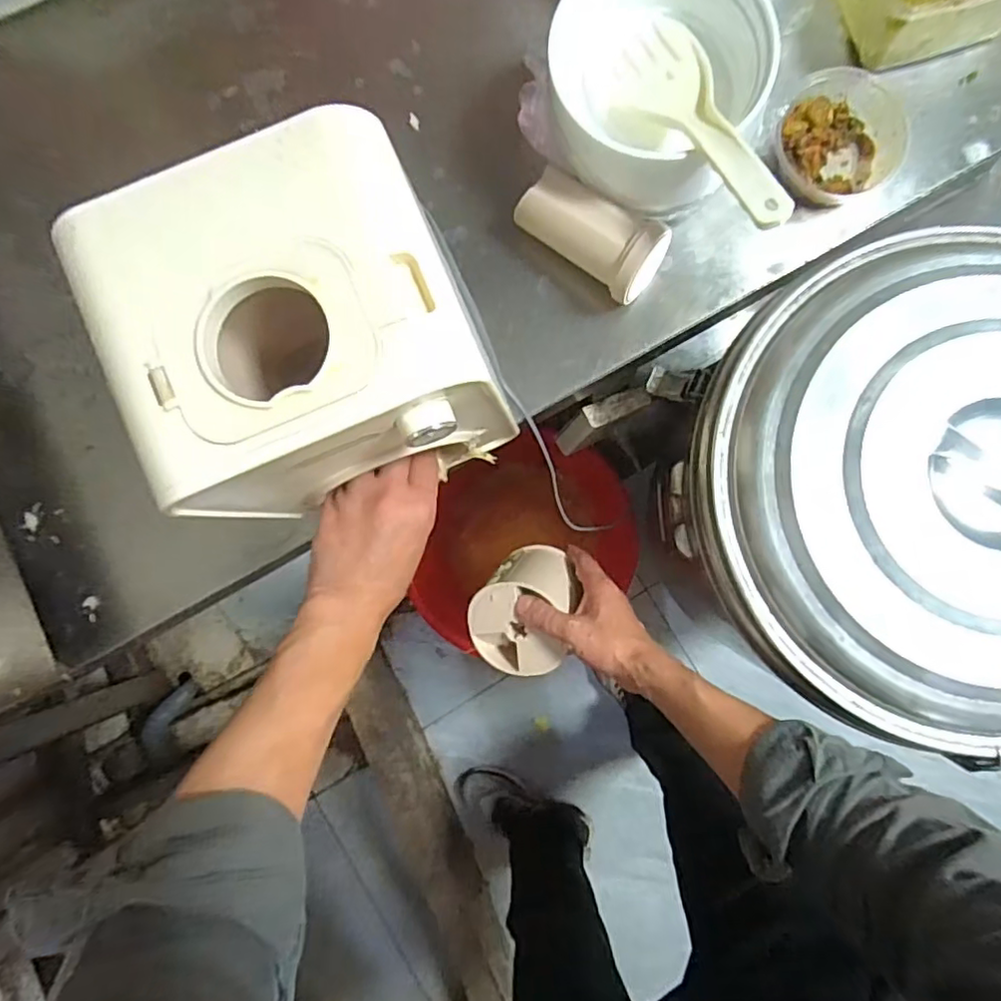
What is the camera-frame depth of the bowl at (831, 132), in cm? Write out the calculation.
Edge pixels: (839, 67), (838, 205)
Physical span parallel to the image plane ≈ 12.3 cm
Span in the image = √((839 - 838)² + (205 - 67)²) = 138 px
Focal length ≈ 620 px
Depth = focal length × physical span / span in the image = 620 × 12.3 / 138 = 55.3 cm
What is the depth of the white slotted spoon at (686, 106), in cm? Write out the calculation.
Edge pixels: (626, 43), (779, 226)
Physical span parallel to the image plane ≈ 17.6 cm
Span in the image = √((779 - 626)² + (226 - 43)²) = 239 px
Depth = focal length × physical span / span in the image = 620 × 17.6 / 239 = 45.7 cm
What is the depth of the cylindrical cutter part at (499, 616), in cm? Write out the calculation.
Edge pixels: (525, 546), (524, 677)
Physical span parallel to the image plane ≈ 13.1 cm
Span in the image = √((525 - 524)² + (677 - 546)²) = 131 px
Depth = focal length × physical span / span in the image = 620 × 13.1 / 131 = 62.0 cm
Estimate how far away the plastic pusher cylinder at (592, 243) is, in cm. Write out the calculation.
Edge pixels: (533, 184), (654, 277)
Physical span parallel to the image plane ≈ 12.9 cm
Span in the image = √((654 - 533)² + (277 - 184)²) = 153 px
Depth = focal length × physical span / span in the image = 620 × 12.9 / 153 = 52.3 cm
